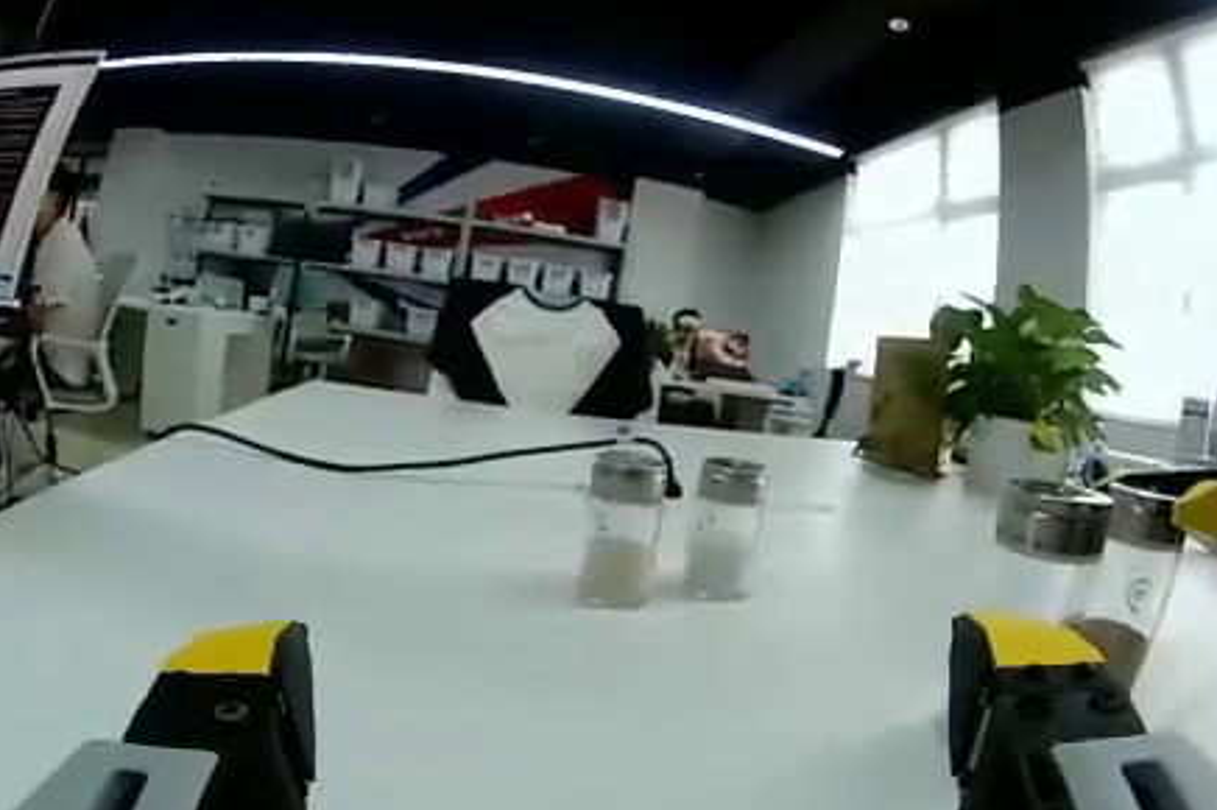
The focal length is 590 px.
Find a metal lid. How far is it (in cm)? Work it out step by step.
Pixel: (626, 473)
Opposite edges: (593, 473), (666, 479)
Size in pixels = sqrt((666 - 593)**2 + (479 - 473)**2) = 73 px
Physical size ~ 4.3 cm
Depth = focal length * physical size / size in pixels = 590 * 4.3 / 73 = 34.8 cm
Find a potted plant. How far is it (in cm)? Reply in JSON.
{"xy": [1023, 375], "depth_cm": 81.2}
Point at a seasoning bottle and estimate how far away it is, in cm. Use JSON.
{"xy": [732, 484], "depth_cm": 36.6}
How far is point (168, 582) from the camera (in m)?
0.224
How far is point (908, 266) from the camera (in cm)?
359.1
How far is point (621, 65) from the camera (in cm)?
361.3
